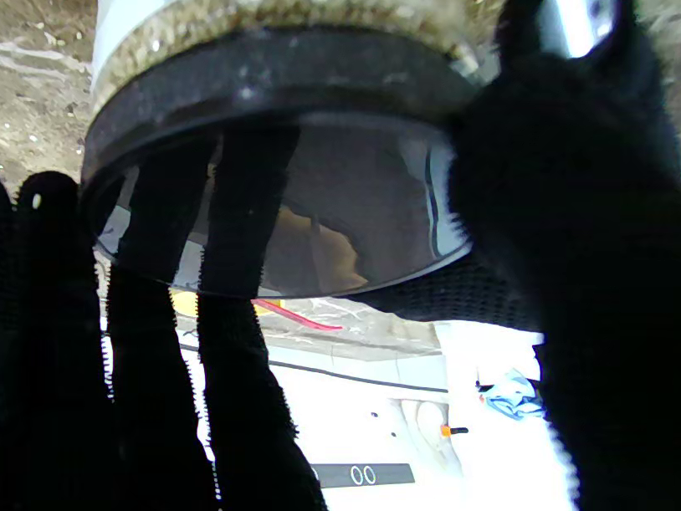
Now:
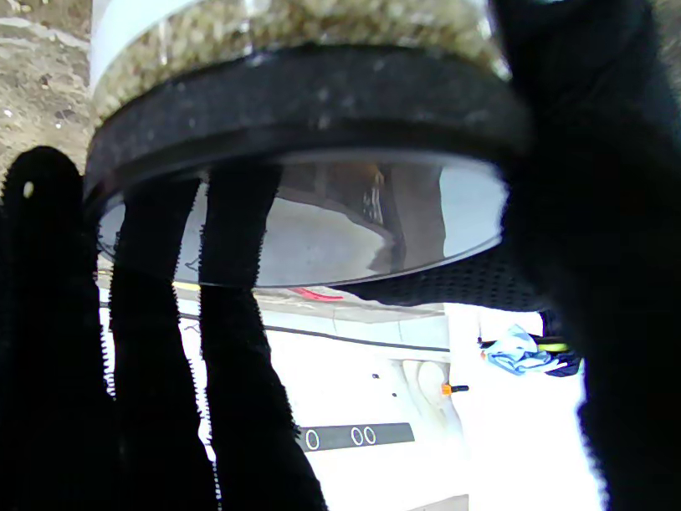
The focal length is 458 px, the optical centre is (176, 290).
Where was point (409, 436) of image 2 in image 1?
[409, 478]
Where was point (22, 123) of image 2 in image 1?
[45, 148]
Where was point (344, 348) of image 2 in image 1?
[343, 384]
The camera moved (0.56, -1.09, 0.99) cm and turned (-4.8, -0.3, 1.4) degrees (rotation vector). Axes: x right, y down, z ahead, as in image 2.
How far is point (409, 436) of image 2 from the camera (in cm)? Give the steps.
In image 1: (409, 478)
Lens distortion: small
Without the rotation = (409, 478) rotated by (4.8, 0.3, -1.4) degrees = (409, 429)
Parallax in y = 429 - 436 = -7 px, too small to triangulate
Depth ≈ 84.1 cm
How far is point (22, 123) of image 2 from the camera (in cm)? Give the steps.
In image 1: (45, 148)
Lens distortion: small
Without the rotation = (45, 148) rotated by (4.8, 0.3, -1.4) degrees = (40, 108)
Parallax in x = 40 - 22 = 18 px
Pixels from centre = 40 - 176 = -136 px
Depth = (focal length × move right - pixels from centre × move ahead) / parallax = (458 × 0.56 - (-136) × 0.99) / 18 = (256.48 - (-134.64)) / 18 = 391.12 / 18 = 21.7 cm
